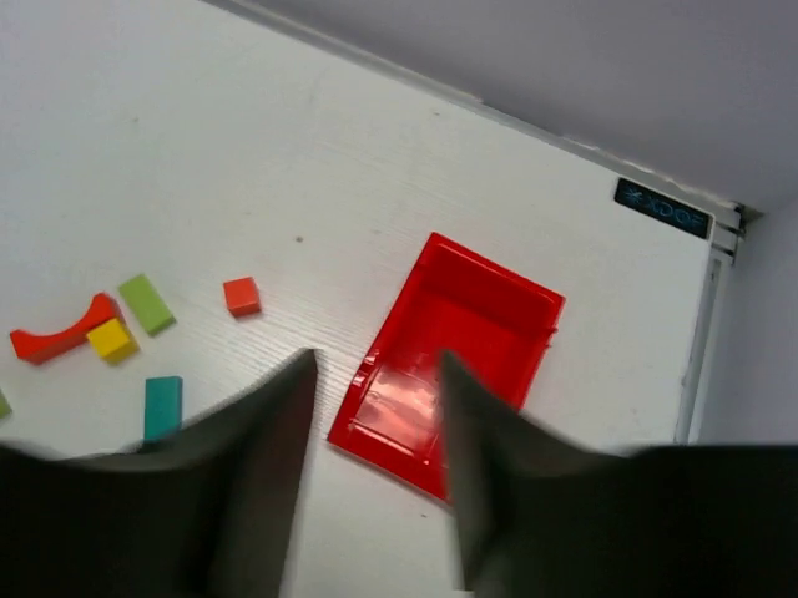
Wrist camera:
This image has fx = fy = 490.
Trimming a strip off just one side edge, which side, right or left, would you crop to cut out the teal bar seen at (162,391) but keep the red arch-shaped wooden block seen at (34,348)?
right
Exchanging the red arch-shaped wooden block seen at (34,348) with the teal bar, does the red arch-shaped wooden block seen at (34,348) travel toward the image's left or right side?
right
